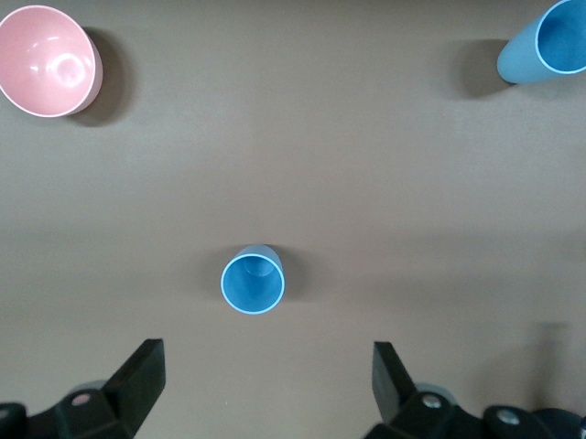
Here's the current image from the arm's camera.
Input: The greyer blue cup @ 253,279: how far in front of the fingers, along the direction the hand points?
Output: 36.5 cm
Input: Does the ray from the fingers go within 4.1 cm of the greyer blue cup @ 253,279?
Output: no
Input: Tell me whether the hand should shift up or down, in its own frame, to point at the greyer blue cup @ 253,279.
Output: down
